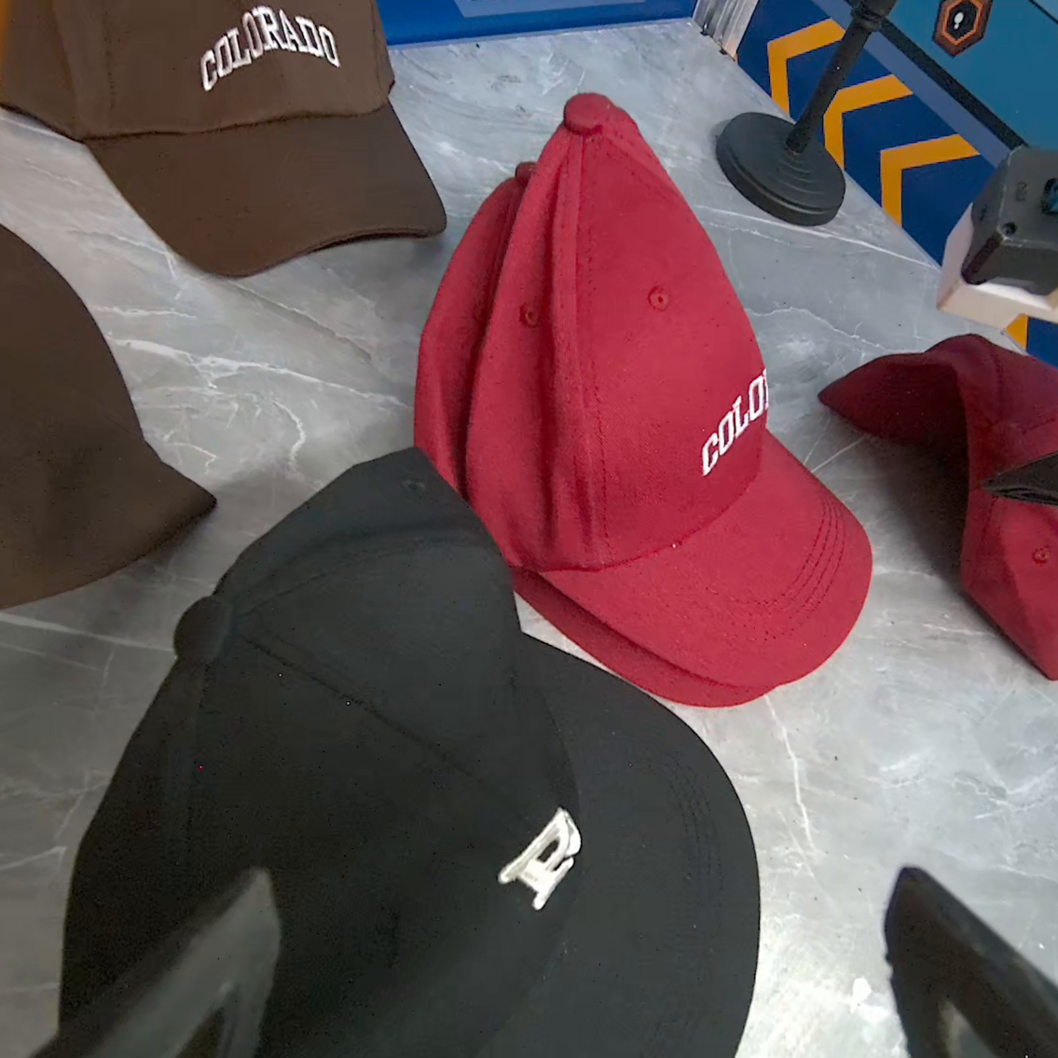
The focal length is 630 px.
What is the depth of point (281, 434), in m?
0.291
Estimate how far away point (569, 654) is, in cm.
27.9
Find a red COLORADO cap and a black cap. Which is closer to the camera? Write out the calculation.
Red COLORADO cap: at (592, 386), depth ≈ 22.8 cm
Black cap: at (492, 825), depth ≈ 16.6 cm
Comparison: 16.6 < 22.8
Answer: black cap
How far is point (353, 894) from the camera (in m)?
0.148
